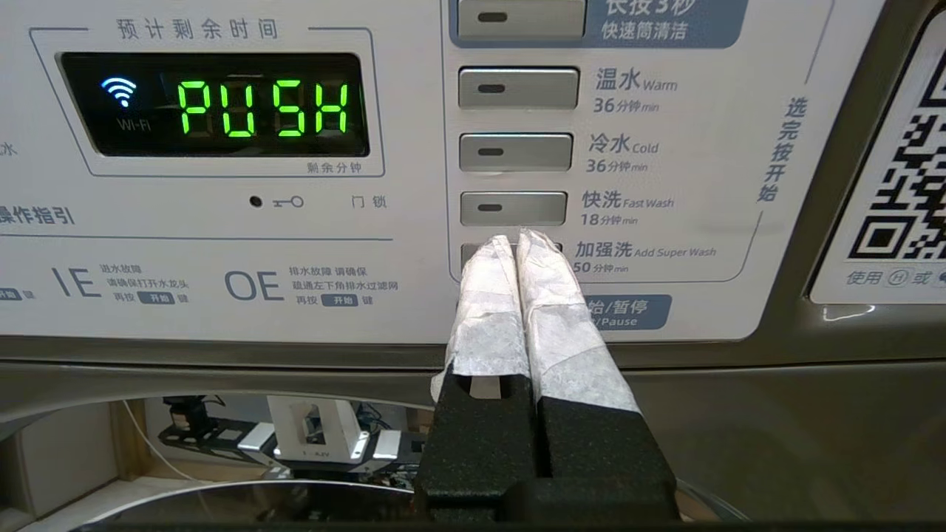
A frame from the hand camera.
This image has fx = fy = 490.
The lowest grey button near (x=491, y=209) lies at roughly 13.8 cm from the camera.
Judging from the image, the display is about 7.5 cm long.
A grasp on the display requires a jaw opening of about 2.6 cm.
Looking through the camera, the display is about 12.4 cm away.
A straight line from the display near (x=168, y=104) to the lowest grey button near (x=491, y=209) would be 8.8 cm long.
